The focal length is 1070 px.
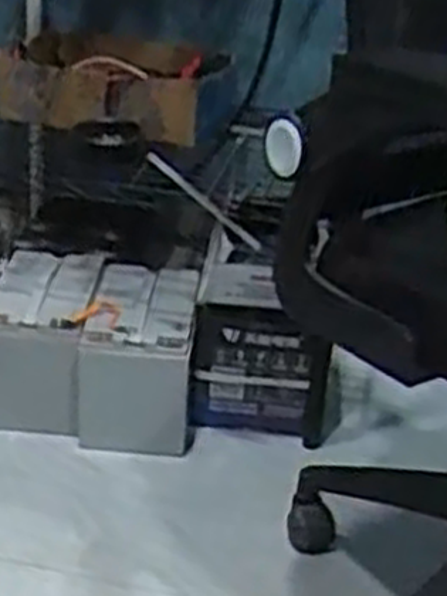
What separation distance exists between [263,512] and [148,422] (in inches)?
8.42

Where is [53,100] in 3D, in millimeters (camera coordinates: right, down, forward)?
(-256, -296, 1614)

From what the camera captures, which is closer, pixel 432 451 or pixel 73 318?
pixel 73 318

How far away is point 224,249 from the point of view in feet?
4.732

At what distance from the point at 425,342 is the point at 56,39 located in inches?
42.60

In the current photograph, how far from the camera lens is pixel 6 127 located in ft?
5.590

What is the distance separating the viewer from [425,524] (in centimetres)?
122.6

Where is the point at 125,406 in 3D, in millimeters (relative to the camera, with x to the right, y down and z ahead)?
(-135, 149, 1464)

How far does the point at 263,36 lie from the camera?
1.768 metres

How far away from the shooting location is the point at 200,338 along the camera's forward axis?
150.8 centimetres

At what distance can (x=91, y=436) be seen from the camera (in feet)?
4.880

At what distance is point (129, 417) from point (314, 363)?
265 millimetres

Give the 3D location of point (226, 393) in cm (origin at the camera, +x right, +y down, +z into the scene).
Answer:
(0.4, 13.9, 154.8)

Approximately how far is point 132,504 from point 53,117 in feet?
1.947

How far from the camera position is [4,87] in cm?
168.5

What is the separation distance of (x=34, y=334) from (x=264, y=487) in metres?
0.380

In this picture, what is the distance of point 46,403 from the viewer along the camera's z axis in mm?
1489

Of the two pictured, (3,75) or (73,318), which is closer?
(73,318)

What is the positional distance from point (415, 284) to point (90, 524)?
609mm

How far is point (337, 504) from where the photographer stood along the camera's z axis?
1300 mm
